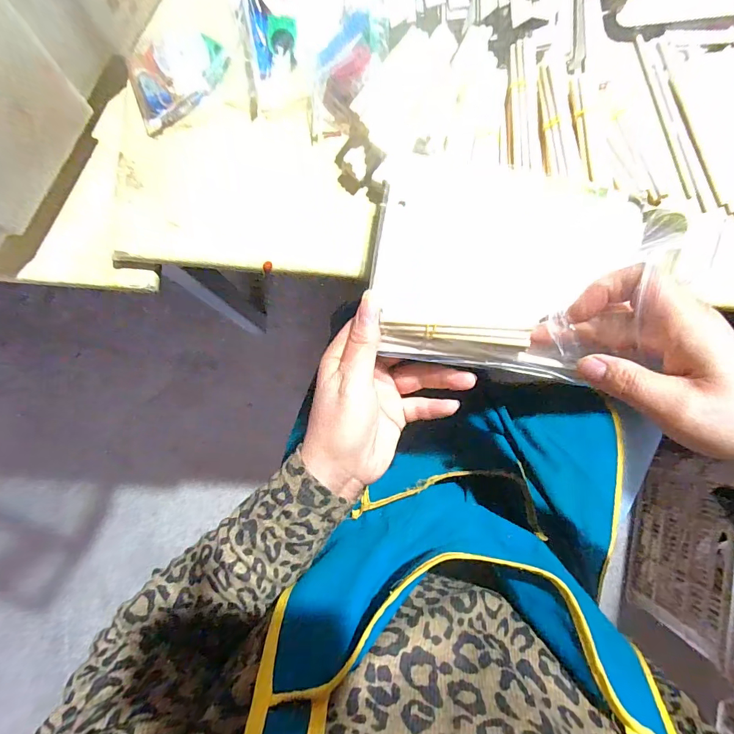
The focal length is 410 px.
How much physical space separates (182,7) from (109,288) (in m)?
0.23

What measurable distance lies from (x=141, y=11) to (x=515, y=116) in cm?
30.5

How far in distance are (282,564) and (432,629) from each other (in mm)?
123

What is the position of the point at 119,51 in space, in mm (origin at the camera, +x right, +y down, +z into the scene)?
(-191, -246, 365)

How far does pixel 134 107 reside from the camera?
36.8 cm

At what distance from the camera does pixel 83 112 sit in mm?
352

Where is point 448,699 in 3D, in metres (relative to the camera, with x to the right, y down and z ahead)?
(0.042, 0.169, 0.191)

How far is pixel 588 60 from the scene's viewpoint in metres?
0.34

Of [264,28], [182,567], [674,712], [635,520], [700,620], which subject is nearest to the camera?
[674,712]

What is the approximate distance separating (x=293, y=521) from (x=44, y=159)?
1.055ft

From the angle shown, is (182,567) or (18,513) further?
(18,513)

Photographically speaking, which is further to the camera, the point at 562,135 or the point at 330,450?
the point at 562,135

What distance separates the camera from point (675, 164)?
1.091 ft

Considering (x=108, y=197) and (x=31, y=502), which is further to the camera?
(x=31, y=502)

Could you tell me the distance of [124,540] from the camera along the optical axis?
1.06 meters

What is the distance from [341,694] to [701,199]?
0.44m

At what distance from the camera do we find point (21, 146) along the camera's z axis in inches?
12.51

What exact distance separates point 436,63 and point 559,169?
125 mm

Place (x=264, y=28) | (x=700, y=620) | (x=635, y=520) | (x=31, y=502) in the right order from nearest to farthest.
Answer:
(x=264, y=28)
(x=700, y=620)
(x=635, y=520)
(x=31, y=502)

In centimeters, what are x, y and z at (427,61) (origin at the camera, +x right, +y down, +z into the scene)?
(5.0, -23.2, 33.3)

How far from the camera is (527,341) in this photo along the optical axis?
26.4 centimetres

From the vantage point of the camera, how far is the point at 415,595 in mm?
247

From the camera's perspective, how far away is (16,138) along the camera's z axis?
314 millimetres
